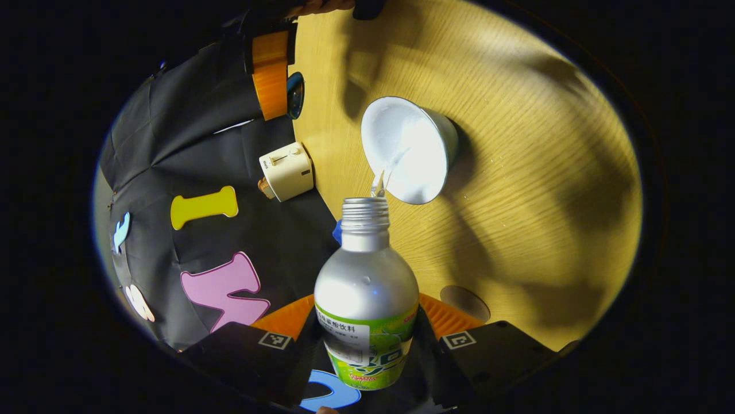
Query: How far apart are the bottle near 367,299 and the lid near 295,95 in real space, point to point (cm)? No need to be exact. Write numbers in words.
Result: Twenty centimetres.
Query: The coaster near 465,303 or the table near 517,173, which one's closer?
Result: The table.
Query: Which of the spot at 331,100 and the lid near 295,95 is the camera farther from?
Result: The spot at 331,100.
